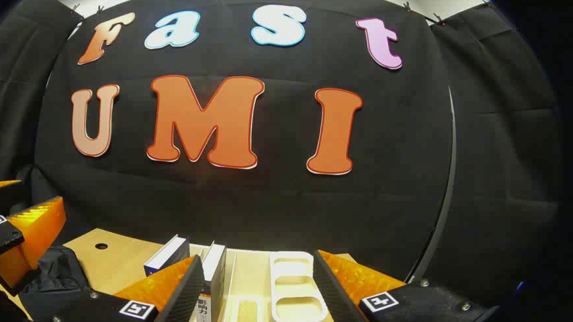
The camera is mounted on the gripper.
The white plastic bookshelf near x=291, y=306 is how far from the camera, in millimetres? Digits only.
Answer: 287
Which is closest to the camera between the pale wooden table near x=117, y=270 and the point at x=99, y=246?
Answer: pale wooden table near x=117, y=270
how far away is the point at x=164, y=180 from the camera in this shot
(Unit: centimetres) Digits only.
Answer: 59.1
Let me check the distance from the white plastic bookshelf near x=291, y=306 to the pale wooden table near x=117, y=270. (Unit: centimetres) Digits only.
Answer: 53.2
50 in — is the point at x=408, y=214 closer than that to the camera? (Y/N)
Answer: Y.
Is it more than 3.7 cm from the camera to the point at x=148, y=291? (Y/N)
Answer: Y.
